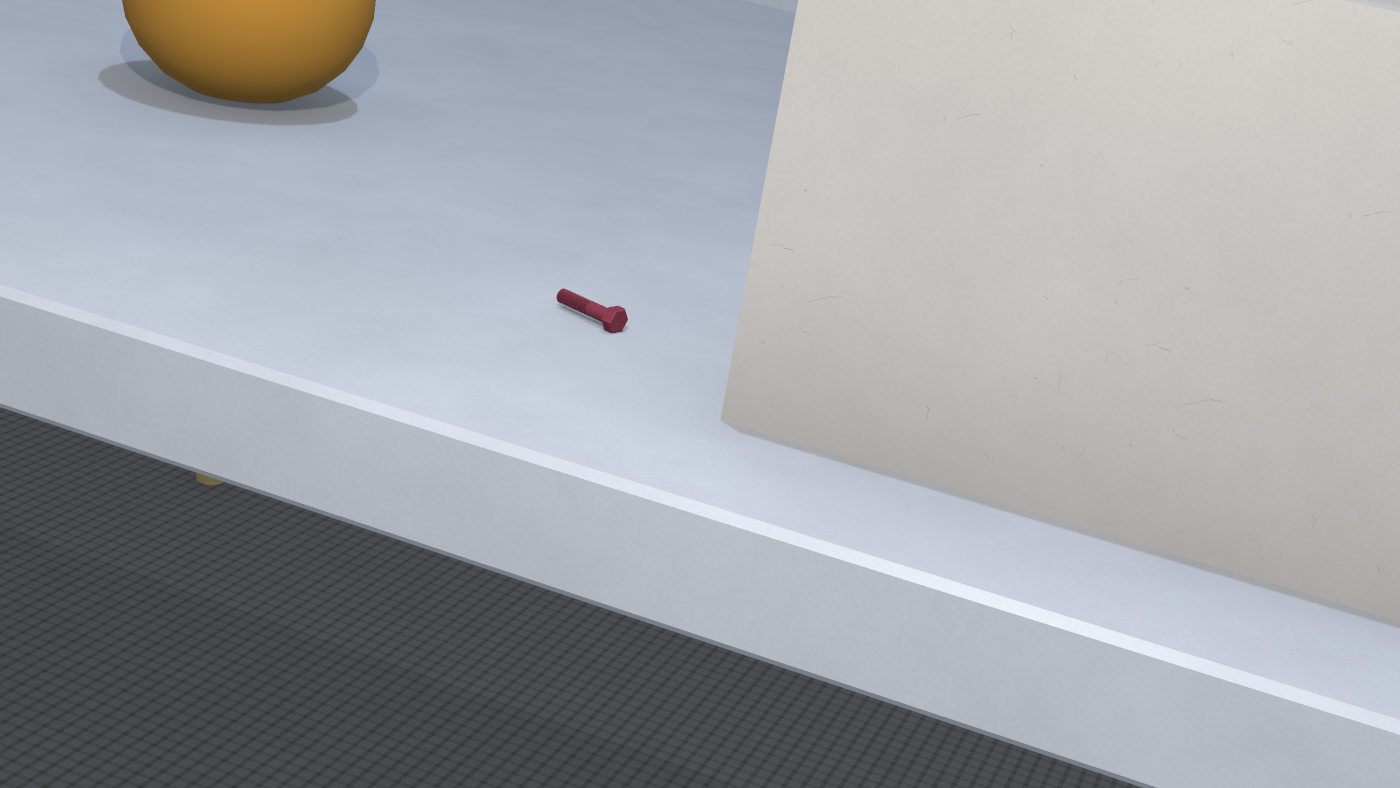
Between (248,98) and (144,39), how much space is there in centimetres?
3.7

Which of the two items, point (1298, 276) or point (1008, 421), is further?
point (1008, 421)

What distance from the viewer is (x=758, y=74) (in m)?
0.882

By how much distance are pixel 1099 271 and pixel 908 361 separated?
47 millimetres

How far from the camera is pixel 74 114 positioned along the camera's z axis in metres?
0.618

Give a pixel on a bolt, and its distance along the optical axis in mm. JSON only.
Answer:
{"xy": [595, 310], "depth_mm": 507}

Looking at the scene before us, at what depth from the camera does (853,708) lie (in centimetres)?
179.4

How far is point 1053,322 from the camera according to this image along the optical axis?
42.5 cm

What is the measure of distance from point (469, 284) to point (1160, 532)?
0.636ft

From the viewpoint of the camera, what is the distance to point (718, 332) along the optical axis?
521 millimetres

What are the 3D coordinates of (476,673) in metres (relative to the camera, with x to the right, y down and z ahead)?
(-0.194, 0.242, 1.736)

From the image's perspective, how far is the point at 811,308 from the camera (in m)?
0.444

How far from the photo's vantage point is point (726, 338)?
0.517 m

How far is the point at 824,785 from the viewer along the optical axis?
165.8 cm

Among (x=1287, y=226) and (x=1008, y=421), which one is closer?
(x=1287, y=226)

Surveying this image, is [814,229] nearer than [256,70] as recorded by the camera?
Yes

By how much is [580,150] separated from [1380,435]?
34.6 cm

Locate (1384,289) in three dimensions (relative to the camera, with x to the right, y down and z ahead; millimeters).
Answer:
(136, -21, 399)
